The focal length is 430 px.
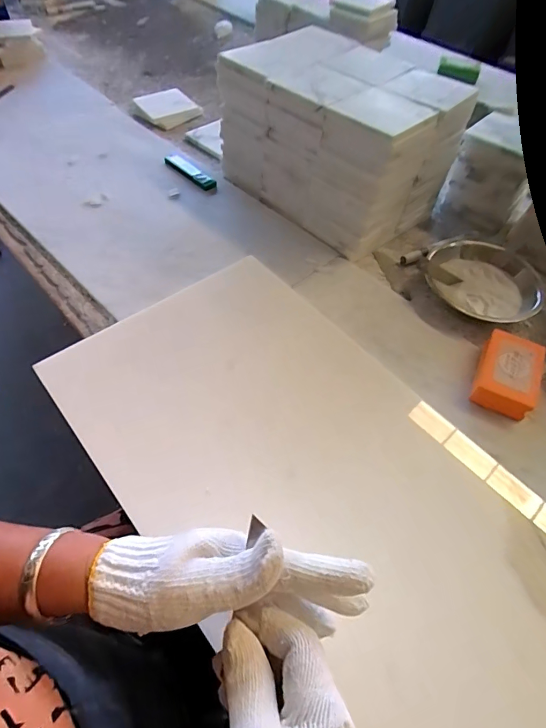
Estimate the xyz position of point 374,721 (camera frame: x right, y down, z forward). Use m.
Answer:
(0.076, 0.270, 0.323)

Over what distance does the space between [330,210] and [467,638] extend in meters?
0.514

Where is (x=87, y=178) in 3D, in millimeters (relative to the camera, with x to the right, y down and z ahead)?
(-311, -311, 716)

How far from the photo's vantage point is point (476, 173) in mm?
650

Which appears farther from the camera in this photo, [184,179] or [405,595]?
[184,179]

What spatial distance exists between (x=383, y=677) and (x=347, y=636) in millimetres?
40

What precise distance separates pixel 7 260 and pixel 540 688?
214.4 cm

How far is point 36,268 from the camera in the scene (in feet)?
1.997

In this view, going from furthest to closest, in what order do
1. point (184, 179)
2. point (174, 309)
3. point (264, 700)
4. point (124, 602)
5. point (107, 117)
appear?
point (107, 117) → point (184, 179) → point (174, 309) → point (124, 602) → point (264, 700)

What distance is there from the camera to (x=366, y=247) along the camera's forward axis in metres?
0.621

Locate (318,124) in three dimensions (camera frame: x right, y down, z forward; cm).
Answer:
(5.8, -30.5, 54.5)

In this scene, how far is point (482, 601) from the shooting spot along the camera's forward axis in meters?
0.361

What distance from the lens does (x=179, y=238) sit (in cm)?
63.1

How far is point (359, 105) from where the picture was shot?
522 mm

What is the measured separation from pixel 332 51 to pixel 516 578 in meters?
0.698

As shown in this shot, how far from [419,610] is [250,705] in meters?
0.208

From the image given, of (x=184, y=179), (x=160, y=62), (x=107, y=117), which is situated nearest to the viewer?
(x=184, y=179)

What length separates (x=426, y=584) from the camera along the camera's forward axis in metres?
0.385

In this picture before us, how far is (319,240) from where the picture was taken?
633 millimetres

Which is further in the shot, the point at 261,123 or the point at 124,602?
the point at 261,123

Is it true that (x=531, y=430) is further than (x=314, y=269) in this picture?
No

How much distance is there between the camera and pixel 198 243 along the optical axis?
0.626 metres

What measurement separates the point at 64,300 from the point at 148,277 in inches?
4.52
